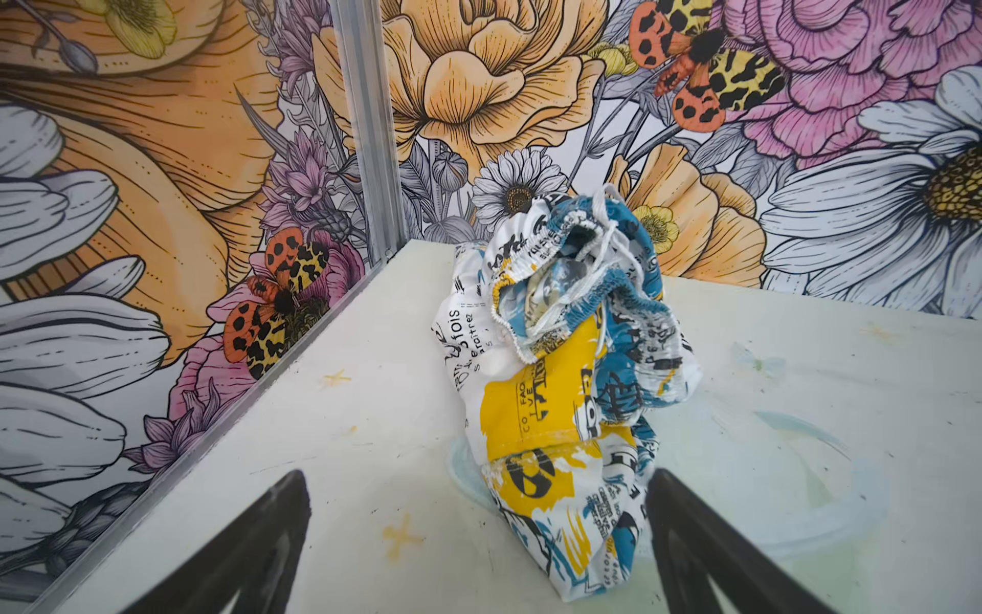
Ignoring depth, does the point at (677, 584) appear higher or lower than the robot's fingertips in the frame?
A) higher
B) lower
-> B
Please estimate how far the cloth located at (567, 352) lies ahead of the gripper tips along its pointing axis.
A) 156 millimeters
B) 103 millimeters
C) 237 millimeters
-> B
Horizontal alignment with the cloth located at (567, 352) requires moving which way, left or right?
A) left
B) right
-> B
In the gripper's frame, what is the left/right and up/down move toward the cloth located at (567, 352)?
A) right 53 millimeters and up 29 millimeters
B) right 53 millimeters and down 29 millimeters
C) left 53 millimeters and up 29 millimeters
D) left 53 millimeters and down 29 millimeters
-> B
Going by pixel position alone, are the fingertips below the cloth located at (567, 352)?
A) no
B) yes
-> B
